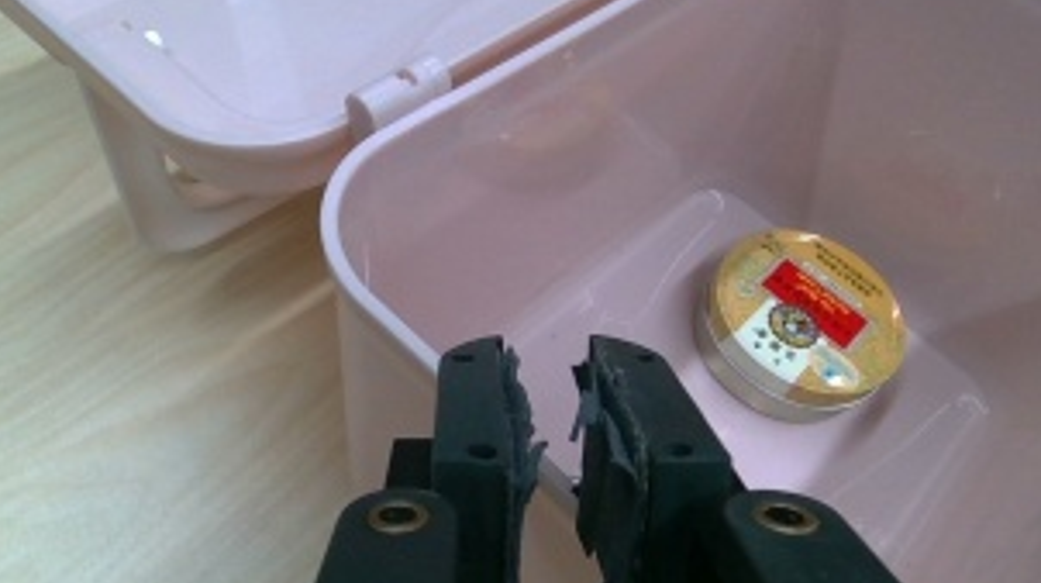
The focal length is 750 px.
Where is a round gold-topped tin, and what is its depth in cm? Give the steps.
Position in the image: (801, 319)
Edge pixels: (727, 255), (866, 394)
Size in the image = sqrt((866 - 727)^2 + (394 - 255)^2) = 197 px
True size ≈ 6.7 cm
Distance from the camera = focal length * true size / size in the image = 750 * 6.7 / 197 = 25.5 cm
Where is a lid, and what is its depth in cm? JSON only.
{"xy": [236, 39], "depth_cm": 19.2}
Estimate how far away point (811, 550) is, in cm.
6.7
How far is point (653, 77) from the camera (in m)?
0.20
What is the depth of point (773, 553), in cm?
6.7
